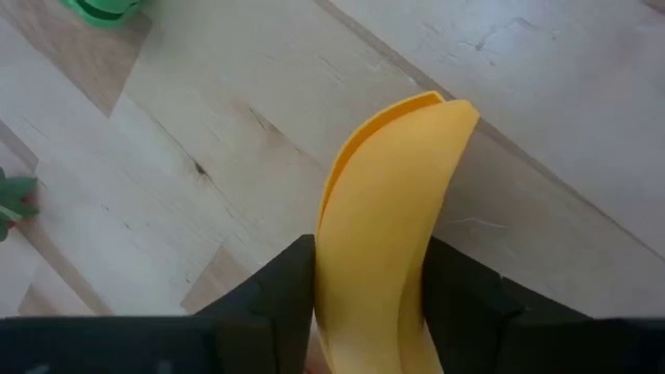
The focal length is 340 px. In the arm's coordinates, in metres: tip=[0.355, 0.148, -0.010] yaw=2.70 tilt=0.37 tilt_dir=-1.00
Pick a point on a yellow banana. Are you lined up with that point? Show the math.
Yellow banana: pixel (384, 209)
Going straight down, the gripper lands at: (366, 246)
Error right in the picture ~ 0.009 m
Error up in the picture ~ 0.018 m
Picture right, in the arm's axes = (cos(yaw), sin(yaw)) = (cos(2.70), sin(2.70)) = (-0.904, 0.427)
Picture up, in the arm's axes = (-sin(yaw), cos(yaw)) = (-0.427, -0.904)
Move = error right * picture right + error up * picture up = 0.009 * (-0.904, 0.427) + 0.018 * (-0.427, -0.904) = (-0.016, -0.012) m
Goal = tip + move = (0.355, 0.148) + (-0.016, -0.012) = (0.339, 0.136) m
Distance to move = sqrt((-0.016)**2 + (-0.012)**2) = 0.02000 m
Lined up (within 0.02 m)? 0.02000 >= 0.02, so no
